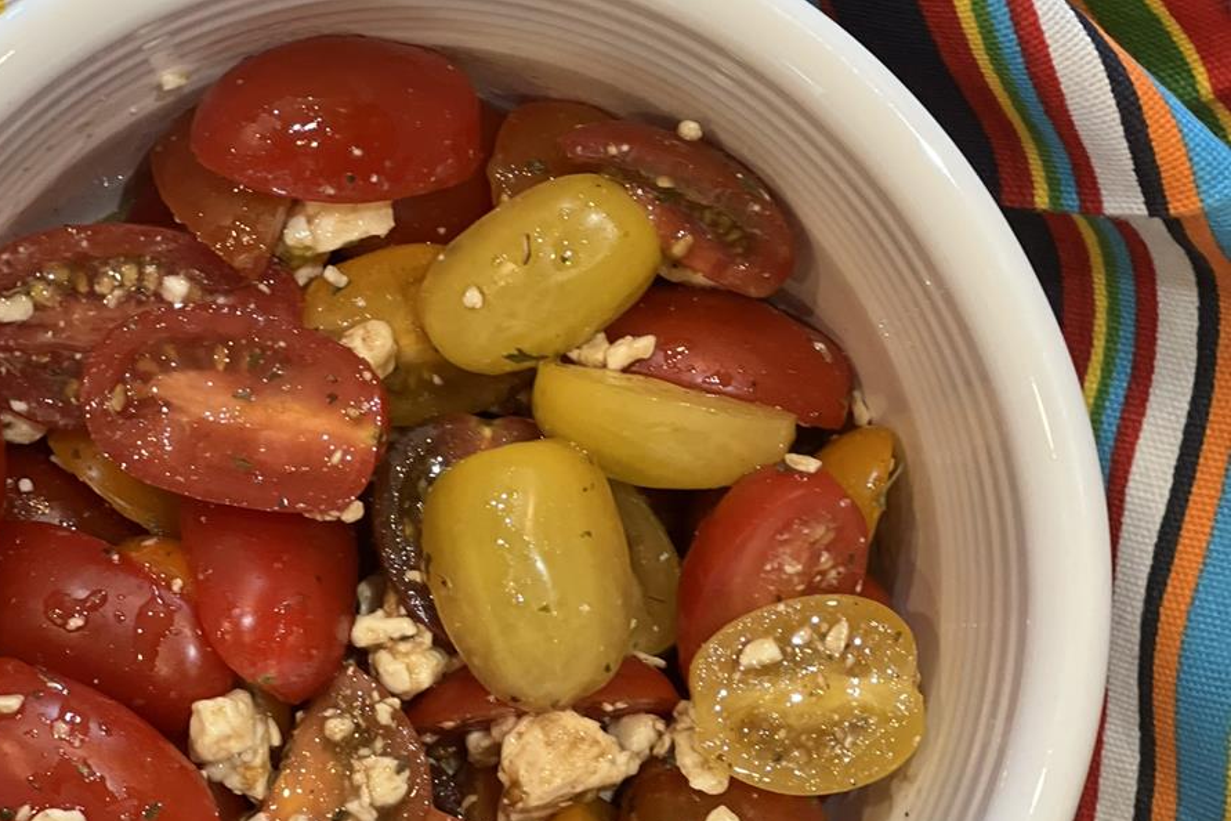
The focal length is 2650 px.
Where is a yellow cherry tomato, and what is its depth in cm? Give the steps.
Location: (529, 572)
Edge pixels: (499, 448), (565, 706)
Size in the image = sqrt((565 - 499)^2 + (706 - 448)^2) = 266 px
Actual size ≈ 3.0 cm
Distance = focal length * actual size / size in the image = 2650 * 3.0 / 266 = 29.9 cm
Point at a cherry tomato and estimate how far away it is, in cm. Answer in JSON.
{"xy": [87, 304], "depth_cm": 30.2}
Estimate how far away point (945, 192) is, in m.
0.29
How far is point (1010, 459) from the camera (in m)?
0.29
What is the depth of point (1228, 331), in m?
0.33
